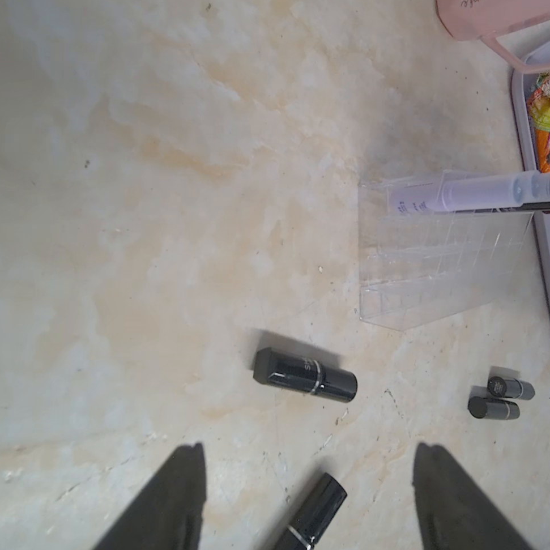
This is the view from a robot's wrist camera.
Straight-line range from the fingertips to the organizer at (436, 256): 27.0 cm.
